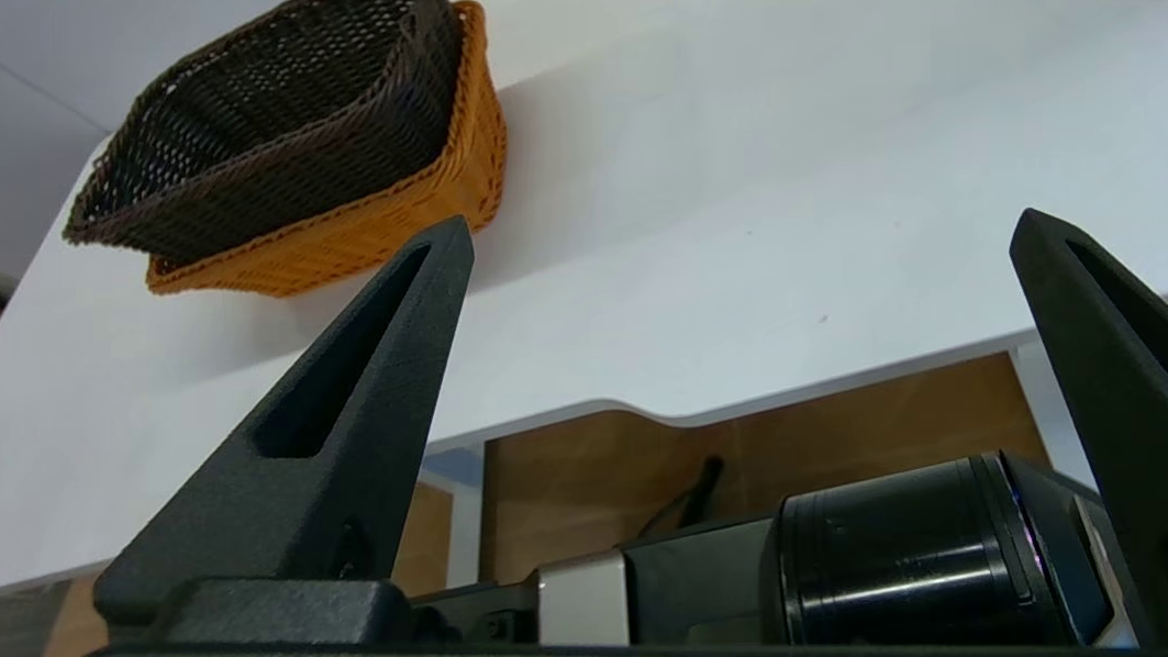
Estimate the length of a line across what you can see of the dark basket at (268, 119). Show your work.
Actual size ~ 32.1 cm
Edges: (66, 225), (461, 32)
Apparent size = sqrt((461 - 66)**2 + (225 - 32)**2) = 440 px
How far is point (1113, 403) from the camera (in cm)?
9.6
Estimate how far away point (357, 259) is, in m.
0.535
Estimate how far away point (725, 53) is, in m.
0.532
